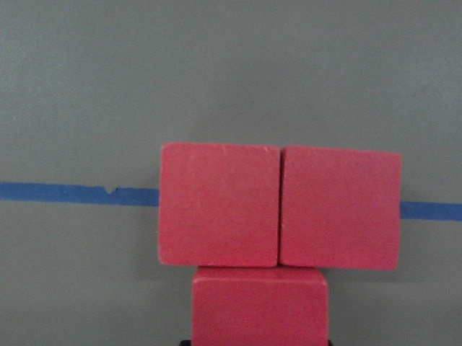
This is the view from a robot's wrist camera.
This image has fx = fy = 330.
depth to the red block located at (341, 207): 0.141 m
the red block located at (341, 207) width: 0.050 m
